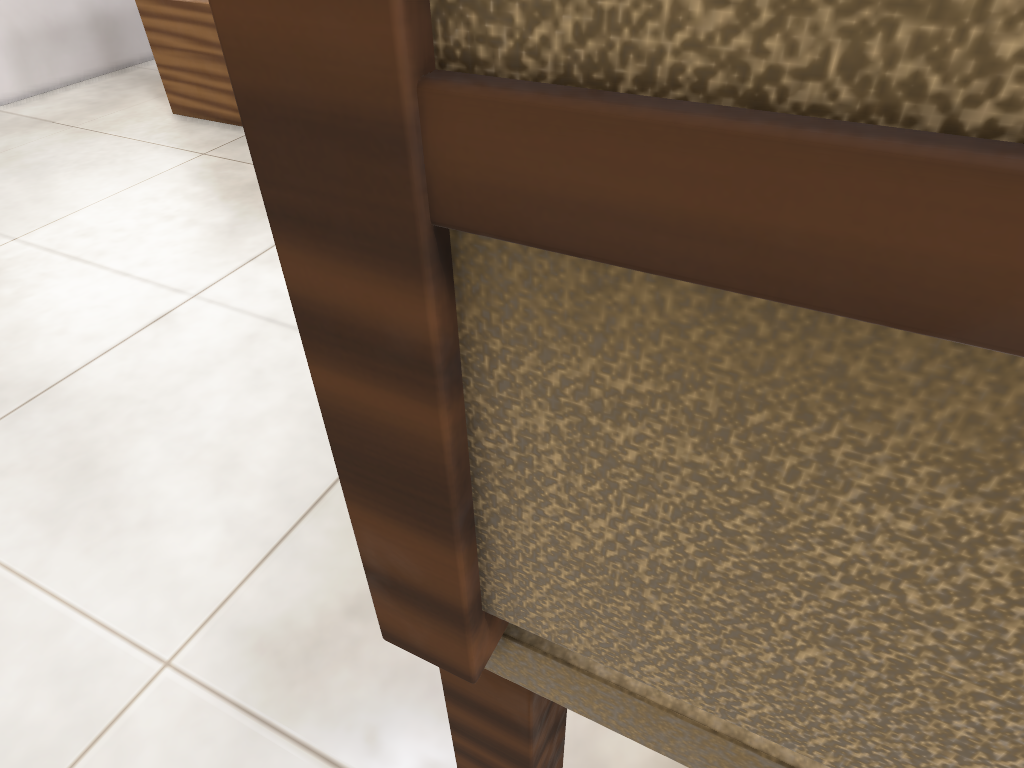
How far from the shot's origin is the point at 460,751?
1.380 feet

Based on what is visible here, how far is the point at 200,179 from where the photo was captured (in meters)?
1.876

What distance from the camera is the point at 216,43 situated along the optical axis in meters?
2.049

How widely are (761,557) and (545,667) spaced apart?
0.151 metres

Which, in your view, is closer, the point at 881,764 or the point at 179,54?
the point at 881,764

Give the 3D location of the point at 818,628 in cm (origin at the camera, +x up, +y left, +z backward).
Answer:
(-6.3, -7.8, -17.1)

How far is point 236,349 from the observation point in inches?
49.43

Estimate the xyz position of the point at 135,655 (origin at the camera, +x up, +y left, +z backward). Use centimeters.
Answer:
(-32.2, 44.6, -79.1)

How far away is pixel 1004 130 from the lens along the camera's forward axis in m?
0.094

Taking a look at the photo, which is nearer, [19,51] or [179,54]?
[179,54]

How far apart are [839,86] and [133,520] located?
1057 mm

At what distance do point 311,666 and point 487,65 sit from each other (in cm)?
79.3

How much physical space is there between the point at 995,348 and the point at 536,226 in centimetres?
7.9

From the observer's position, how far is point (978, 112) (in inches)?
3.69

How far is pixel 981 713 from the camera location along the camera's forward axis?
0.532 ft

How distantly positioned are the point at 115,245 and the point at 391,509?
1.680 m

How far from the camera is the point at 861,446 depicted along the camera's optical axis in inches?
5.27

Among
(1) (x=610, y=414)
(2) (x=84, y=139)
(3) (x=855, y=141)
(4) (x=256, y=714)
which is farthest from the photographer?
(2) (x=84, y=139)

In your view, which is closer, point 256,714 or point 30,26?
point 256,714

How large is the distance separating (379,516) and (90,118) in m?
2.688

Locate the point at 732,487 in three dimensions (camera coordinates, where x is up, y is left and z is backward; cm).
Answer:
(-2.4, -5.2, -15.6)

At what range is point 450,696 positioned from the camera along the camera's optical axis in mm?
374

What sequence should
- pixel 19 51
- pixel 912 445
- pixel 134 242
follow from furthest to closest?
pixel 19 51 → pixel 134 242 → pixel 912 445
